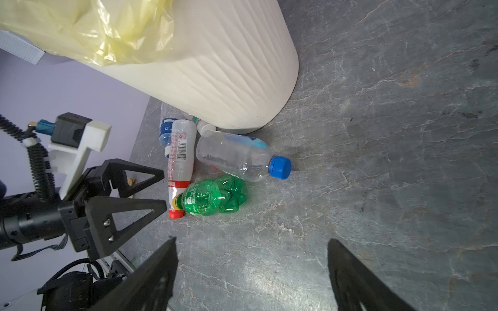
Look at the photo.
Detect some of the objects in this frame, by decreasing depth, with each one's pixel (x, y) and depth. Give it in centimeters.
clear plastic bottle: [166, 125]; 43.4 cm
bottle with red cap: [181, 160]; 38.2 cm
green plastic bottle: [226, 193]; 27.5 cm
clear plastic bottle: [248, 158]; 25.6 cm
white trash bin: [232, 65]; 21.2 cm
yellow plastic bag: [101, 33]; 13.6 cm

